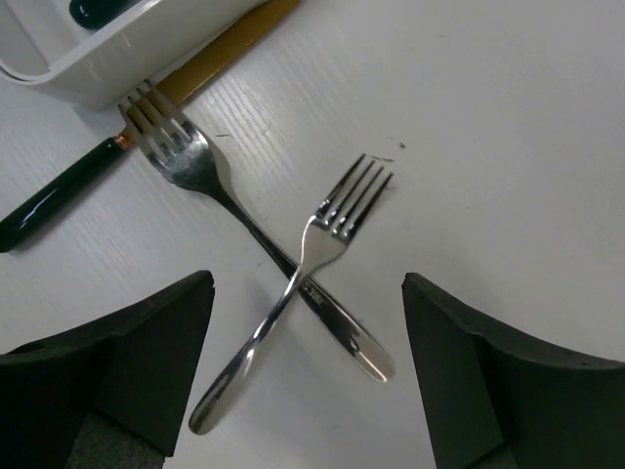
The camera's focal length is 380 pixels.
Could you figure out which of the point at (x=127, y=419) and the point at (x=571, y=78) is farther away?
The point at (x=571, y=78) is farther.
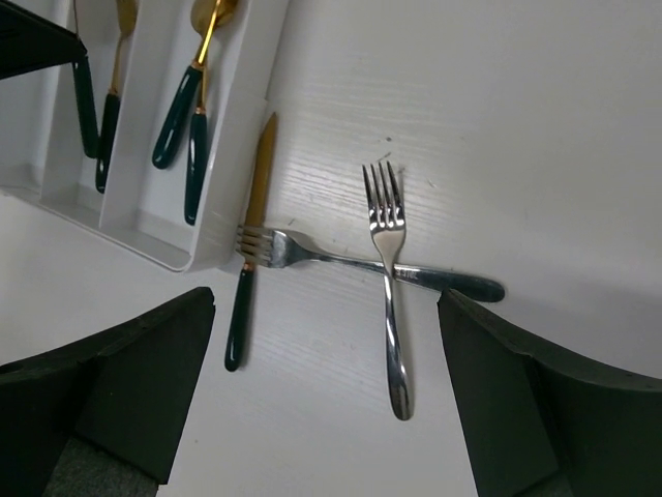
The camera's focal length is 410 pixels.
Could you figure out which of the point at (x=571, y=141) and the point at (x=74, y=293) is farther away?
The point at (x=74, y=293) is farther.
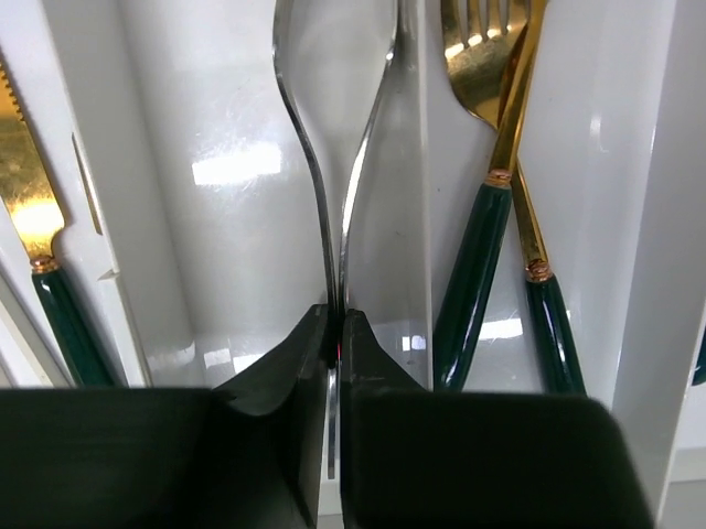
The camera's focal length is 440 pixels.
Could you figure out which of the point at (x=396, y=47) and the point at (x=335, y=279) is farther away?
The point at (x=335, y=279) is farther.
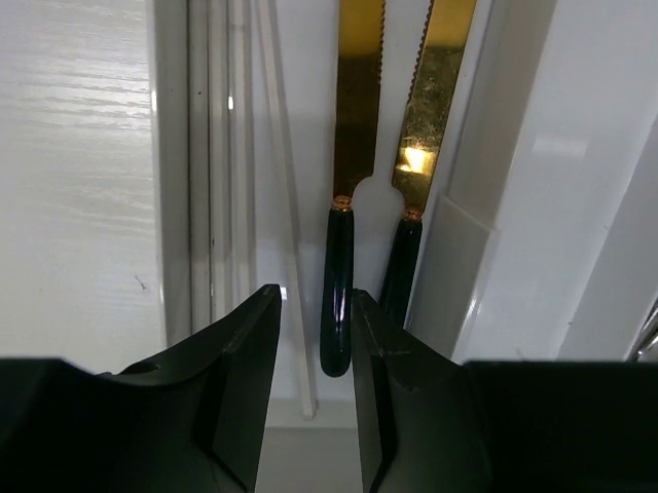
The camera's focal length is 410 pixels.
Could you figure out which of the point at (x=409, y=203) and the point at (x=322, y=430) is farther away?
The point at (x=322, y=430) is farther.
